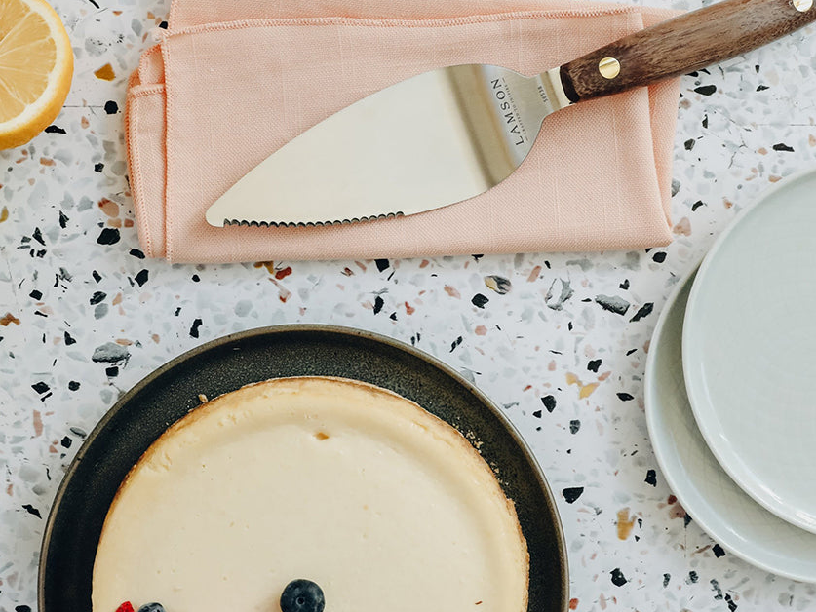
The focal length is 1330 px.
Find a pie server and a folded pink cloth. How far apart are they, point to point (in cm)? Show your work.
Pie server: at (485, 119), depth ≈ 50.8 cm
Folded pink cloth: at (362, 50), depth ≈ 51.3 cm
Offset across the image ≈ 5.5 cm
Depth offset = 51.3 - 50.8 = 0.5 cm
Total distance = √(offset across the image² + depth offset²) = √(5.5² + 0.5²) = 5.5 cm
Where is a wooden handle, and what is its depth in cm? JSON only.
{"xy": [697, 39], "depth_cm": 50.3}
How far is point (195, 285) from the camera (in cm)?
52.7
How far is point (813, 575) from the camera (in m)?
0.517
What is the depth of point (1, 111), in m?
0.484
